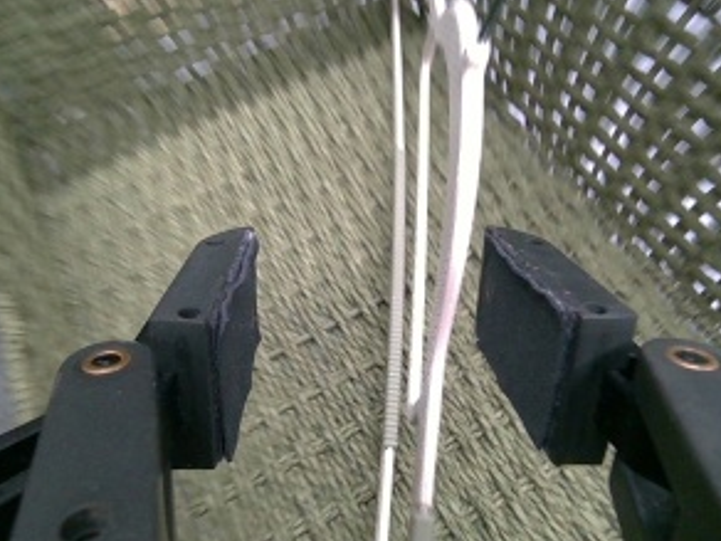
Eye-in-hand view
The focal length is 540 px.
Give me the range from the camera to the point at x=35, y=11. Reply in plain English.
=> It's about 248 mm away.
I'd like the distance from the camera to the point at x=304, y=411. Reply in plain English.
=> 230 mm from the camera.
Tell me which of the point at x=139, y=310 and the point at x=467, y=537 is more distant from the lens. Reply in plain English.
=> The point at x=139, y=310, by depth.
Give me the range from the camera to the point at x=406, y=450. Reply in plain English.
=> 226 mm.
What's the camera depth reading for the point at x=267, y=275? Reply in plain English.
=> Approximately 260 mm.
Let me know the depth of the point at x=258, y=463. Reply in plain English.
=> About 221 mm.
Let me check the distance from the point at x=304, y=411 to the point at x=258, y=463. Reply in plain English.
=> approx 29 mm
